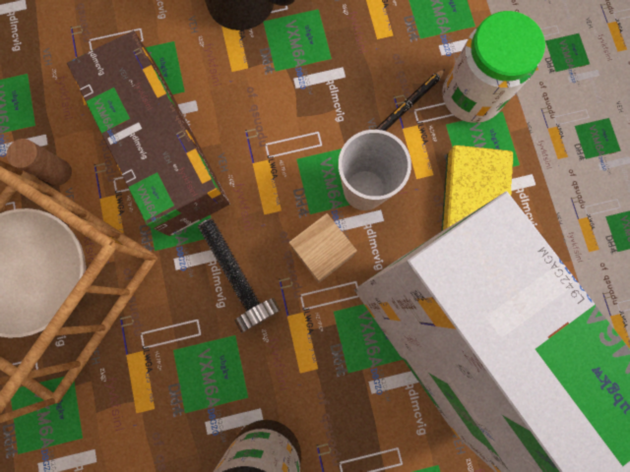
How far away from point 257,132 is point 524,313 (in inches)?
16.19

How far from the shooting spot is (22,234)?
20.28 inches

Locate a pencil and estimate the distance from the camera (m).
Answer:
(410, 101), 0.544 m

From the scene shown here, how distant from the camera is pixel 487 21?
1.466 feet

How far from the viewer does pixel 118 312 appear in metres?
0.508

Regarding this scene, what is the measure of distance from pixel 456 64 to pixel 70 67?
0.407m

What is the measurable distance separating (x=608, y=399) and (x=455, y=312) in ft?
0.242

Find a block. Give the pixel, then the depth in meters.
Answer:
[323, 248], 0.477 meters

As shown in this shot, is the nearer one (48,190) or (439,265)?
(439,265)

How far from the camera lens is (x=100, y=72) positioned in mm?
485

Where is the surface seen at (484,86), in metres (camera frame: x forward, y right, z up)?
(0.464, 0.169, 0.150)

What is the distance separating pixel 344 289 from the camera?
1.707 feet

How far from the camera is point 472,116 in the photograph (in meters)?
0.529

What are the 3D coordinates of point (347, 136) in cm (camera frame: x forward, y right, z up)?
(54.8, 3.9, 11.8)

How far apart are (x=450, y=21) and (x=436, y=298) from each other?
0.480 m

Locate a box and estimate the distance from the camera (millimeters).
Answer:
(508, 345), 203 millimeters

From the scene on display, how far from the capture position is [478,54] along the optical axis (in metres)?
0.443

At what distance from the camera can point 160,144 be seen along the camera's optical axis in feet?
1.551

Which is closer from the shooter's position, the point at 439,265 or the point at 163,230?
the point at 439,265

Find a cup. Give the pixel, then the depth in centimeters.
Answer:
(373, 168), 52.6 centimeters

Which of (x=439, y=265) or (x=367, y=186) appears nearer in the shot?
(x=439, y=265)
